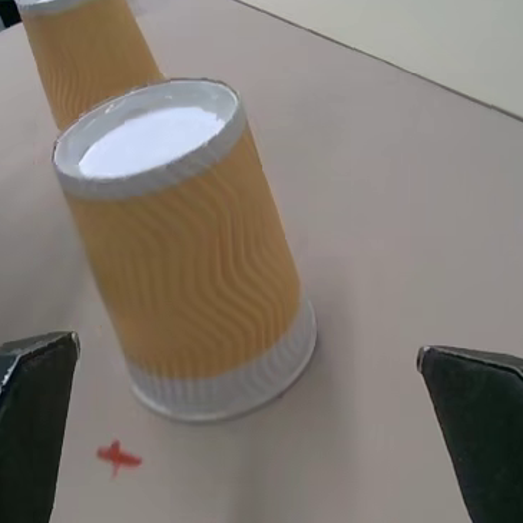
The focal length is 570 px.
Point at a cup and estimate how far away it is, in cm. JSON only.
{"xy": [169, 199], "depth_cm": 14.4}
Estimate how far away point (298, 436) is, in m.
0.17
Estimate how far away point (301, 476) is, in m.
0.17
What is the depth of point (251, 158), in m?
0.16
